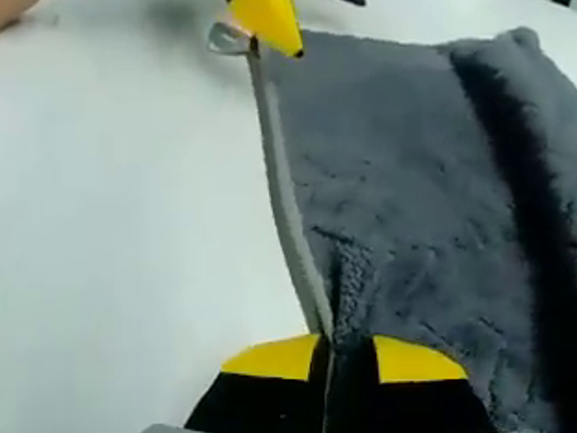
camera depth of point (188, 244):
0.151 m
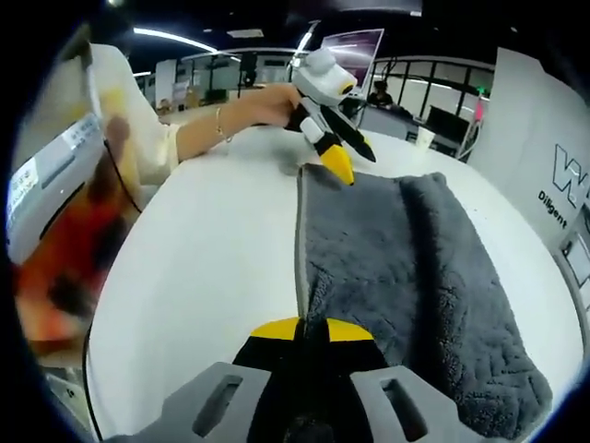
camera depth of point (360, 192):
0.240 m
